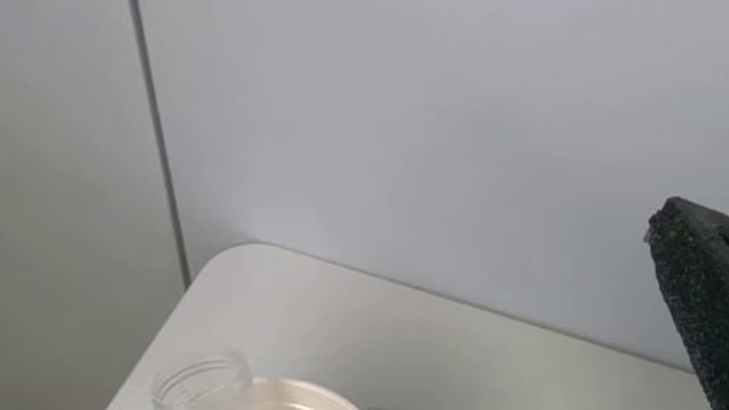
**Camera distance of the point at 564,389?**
From the viewpoint of this photo, the point at 564,389 is 401mm away.

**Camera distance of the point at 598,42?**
From the viewpoint of this photo, the point at 598,42 is 310mm away.

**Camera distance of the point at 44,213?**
From the viewpoint of this photo, the point at 44,213 is 535mm away.

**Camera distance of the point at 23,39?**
From the viewpoint of this photo, the point at 23,39 is 418mm away.

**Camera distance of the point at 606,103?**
From the viewpoint of this photo, the point at 606,103 is 325mm away.

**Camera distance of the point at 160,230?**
From the viewpoint of this photo, the point at 160,230 is 491mm away.

